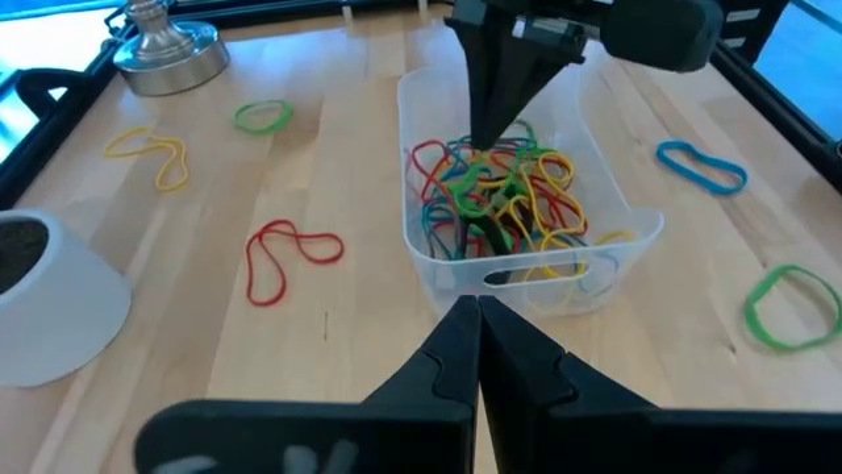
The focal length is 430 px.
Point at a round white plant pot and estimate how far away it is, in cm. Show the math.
Position in the image: (66, 304)
Edges: (65, 229), (65, 373)
Apparent size = 373 − 229 = 144 px
Physical size ≈ 9.5 cm
Distance = focal length × physical size / apparent size = 430 × 9.5 / 144 = 28.4 cm
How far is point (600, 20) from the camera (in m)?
0.213
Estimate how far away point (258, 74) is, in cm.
52.0
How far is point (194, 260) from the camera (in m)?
0.337
